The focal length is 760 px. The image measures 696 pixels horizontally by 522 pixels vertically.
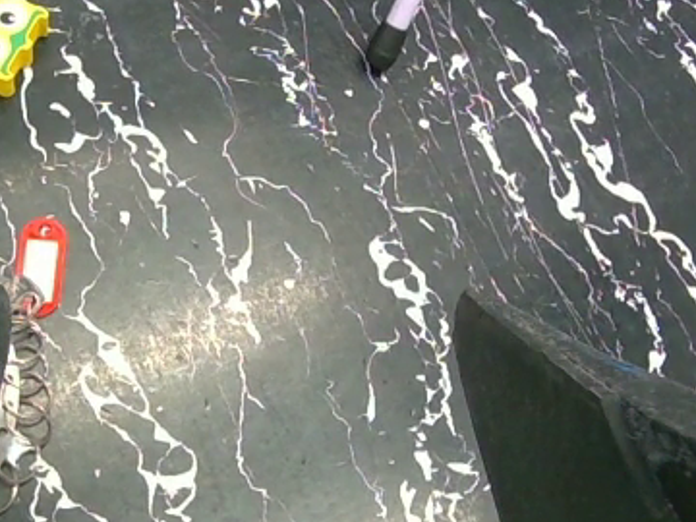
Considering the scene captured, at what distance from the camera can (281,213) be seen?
0.40 metres

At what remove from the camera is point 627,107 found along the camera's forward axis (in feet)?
1.72

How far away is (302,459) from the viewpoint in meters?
0.37

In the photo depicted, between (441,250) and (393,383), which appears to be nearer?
(393,383)

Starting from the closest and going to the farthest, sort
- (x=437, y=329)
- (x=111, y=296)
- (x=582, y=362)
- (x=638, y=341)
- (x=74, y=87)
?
(x=582, y=362) < (x=111, y=296) < (x=74, y=87) < (x=437, y=329) < (x=638, y=341)

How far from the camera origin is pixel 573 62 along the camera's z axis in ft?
1.70

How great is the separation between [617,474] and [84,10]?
1.277 feet

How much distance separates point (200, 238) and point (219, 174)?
38mm

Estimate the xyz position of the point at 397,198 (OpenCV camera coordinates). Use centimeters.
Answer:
(2.7, -3.6, 43.5)

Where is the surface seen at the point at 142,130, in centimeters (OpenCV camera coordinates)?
(-10.9, -6.9, 38.9)

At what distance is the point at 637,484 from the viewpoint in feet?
0.29

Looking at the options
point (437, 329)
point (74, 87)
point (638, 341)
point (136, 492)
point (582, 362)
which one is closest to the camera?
point (582, 362)

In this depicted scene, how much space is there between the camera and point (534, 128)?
0.49 meters

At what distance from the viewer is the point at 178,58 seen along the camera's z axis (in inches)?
16.20

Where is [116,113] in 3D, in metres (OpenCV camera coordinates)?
(-0.122, -0.078, 0.387)

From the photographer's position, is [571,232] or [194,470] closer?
[194,470]

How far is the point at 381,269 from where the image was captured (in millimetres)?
416

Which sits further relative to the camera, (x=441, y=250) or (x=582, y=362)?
(x=441, y=250)

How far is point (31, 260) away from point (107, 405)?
0.253 ft

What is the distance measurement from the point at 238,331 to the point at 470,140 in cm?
19.0

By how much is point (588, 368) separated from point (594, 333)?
36.4 centimetres

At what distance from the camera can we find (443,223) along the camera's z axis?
0.44 m

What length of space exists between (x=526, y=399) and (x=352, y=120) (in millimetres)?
337
